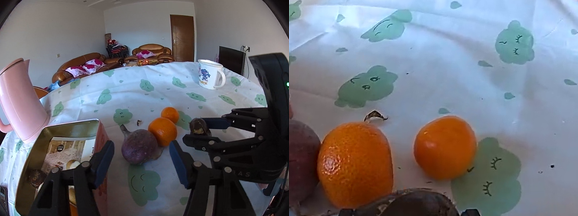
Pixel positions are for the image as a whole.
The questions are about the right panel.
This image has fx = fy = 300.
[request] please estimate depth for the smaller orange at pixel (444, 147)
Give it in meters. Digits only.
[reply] 0.161
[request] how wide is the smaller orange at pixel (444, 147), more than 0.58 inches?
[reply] Yes.
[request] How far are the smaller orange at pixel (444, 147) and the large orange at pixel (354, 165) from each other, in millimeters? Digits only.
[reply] 50
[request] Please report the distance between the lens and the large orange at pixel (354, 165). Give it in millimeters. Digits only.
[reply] 139
